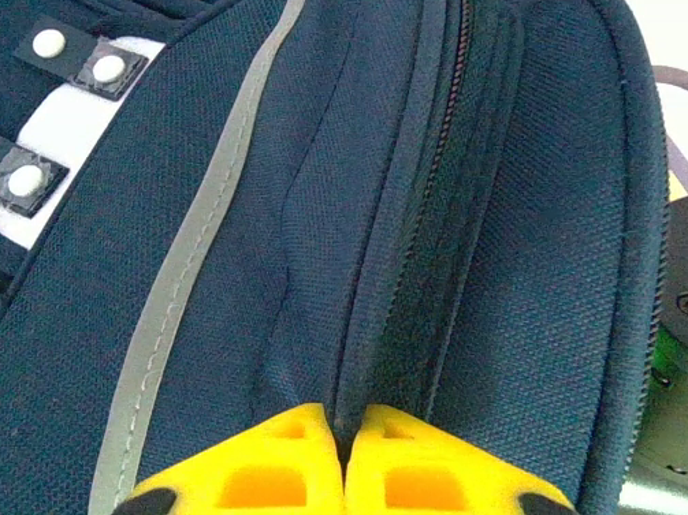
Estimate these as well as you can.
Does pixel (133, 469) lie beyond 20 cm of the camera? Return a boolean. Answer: false
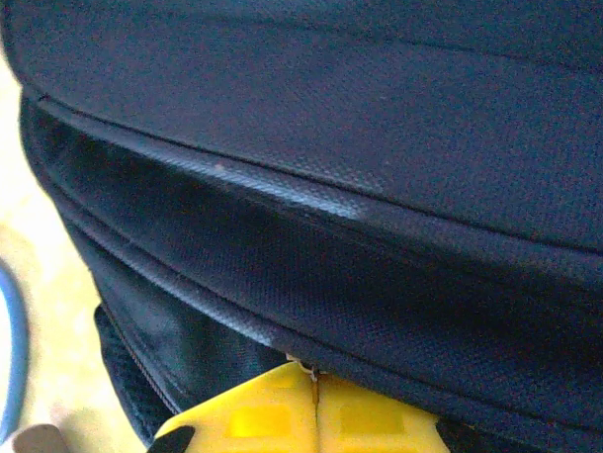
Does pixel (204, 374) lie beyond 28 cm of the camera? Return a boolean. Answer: false
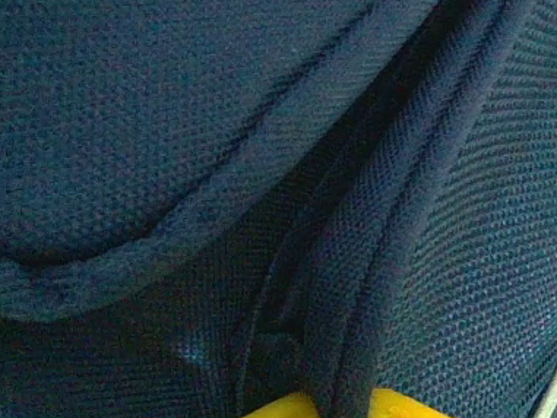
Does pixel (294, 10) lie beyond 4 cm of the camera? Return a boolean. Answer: true
